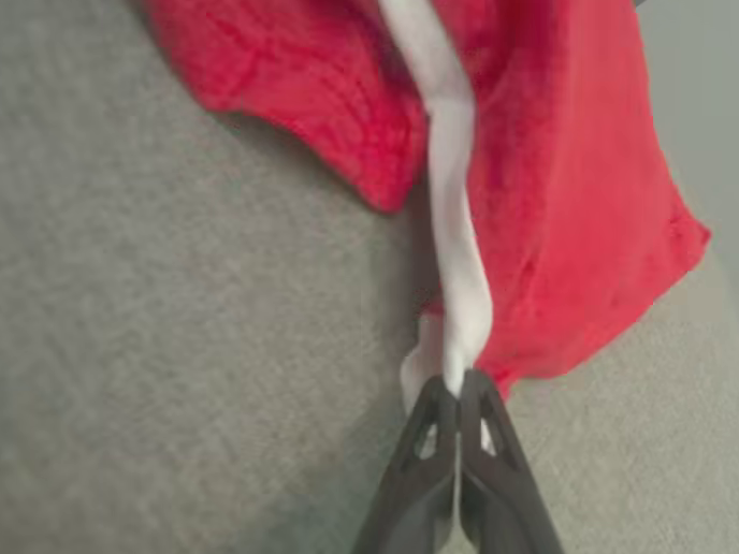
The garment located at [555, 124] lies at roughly 9.4 centimetres from the camera.
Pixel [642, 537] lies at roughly 13.9 centimetres from the camera.
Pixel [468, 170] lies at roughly 9.9 centimetres from the camera.
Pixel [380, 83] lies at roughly 10.3 centimetres from the camera.
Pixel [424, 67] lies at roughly 10.0 centimetres from the camera.
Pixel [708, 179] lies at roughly 51.2 centimetres from the camera.
